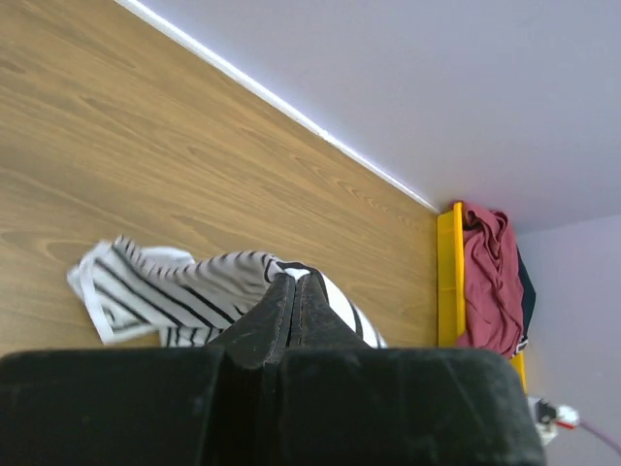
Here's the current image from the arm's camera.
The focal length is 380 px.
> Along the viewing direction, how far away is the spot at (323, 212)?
approximately 0.610 meters
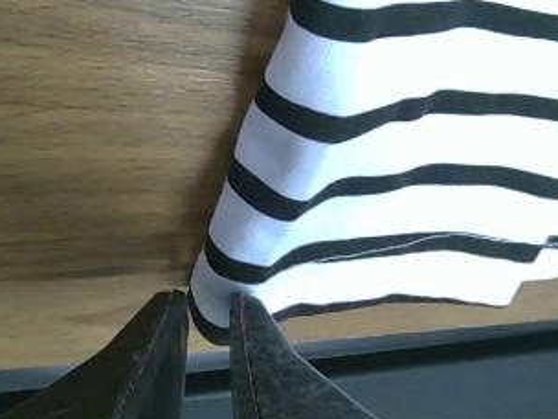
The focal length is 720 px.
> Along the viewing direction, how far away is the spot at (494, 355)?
approximately 0.263 meters
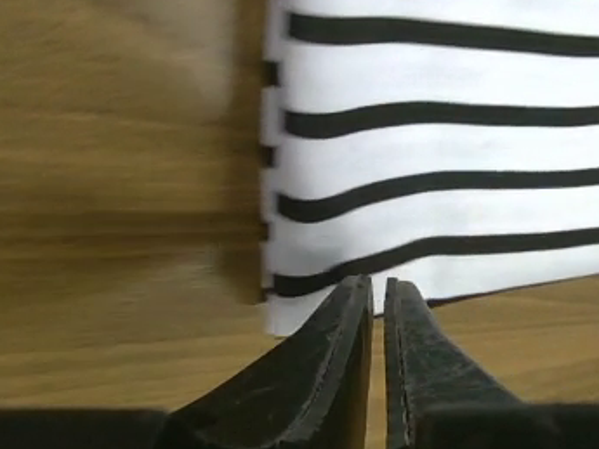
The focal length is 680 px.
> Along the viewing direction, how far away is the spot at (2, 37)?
approximately 0.124 meters
